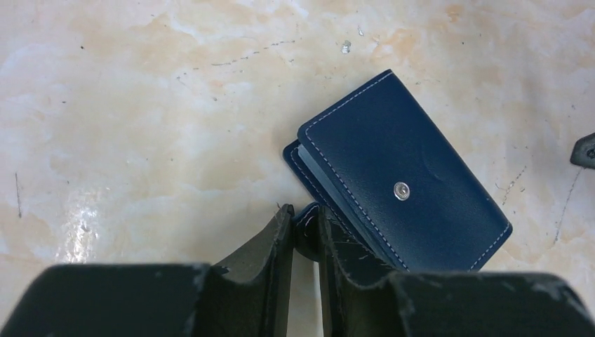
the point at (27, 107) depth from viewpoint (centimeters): 13.8
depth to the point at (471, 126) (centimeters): 18.7
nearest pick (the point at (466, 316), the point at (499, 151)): point at (466, 316)
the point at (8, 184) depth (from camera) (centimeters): 13.1
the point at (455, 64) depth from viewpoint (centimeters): 19.4
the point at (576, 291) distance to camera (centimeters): 3.1
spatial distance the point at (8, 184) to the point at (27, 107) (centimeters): 3.6
